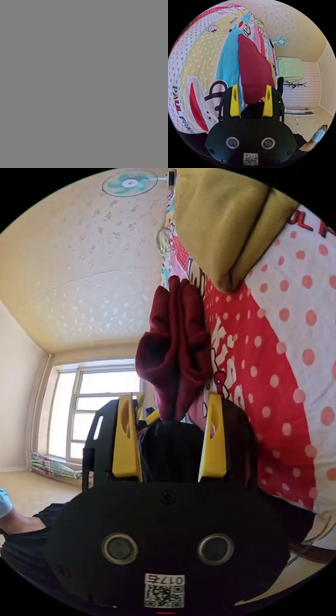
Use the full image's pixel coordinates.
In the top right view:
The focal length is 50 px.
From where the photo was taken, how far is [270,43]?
3.155 ft

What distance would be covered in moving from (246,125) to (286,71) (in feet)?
7.618

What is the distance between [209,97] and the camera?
0.367 feet

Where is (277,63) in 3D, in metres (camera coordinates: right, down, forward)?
(1.136, -0.996, 1.936)

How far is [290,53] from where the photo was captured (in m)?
1.439

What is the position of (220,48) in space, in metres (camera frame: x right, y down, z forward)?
(-0.119, -0.140, 0.128)

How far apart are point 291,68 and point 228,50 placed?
2384mm

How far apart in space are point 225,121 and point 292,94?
2719 millimetres

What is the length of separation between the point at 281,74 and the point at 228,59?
218.3 cm

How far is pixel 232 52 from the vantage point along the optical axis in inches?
6.97

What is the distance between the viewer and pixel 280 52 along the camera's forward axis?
1.587 metres

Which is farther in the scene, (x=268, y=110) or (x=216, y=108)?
(x=216, y=108)

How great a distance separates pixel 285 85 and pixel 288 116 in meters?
1.441

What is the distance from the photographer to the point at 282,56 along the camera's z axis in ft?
5.888

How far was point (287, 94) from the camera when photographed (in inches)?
80.22

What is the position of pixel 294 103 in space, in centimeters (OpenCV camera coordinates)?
(208.2, 88.5, 181.5)

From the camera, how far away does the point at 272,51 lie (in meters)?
0.976

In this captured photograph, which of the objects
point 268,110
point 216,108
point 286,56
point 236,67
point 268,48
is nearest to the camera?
point 268,110

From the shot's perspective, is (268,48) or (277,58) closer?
(268,48)

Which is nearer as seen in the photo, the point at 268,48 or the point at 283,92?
the point at 268,48

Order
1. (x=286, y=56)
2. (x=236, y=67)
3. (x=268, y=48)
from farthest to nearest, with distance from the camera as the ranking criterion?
(x=286, y=56) → (x=268, y=48) → (x=236, y=67)

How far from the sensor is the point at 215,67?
0.422ft

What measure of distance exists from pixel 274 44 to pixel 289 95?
2212 mm
